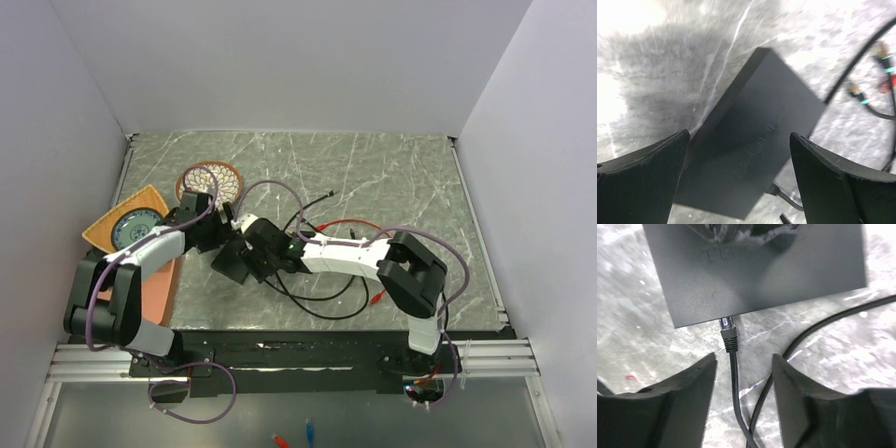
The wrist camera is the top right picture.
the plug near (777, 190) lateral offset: 2 inches to the right.
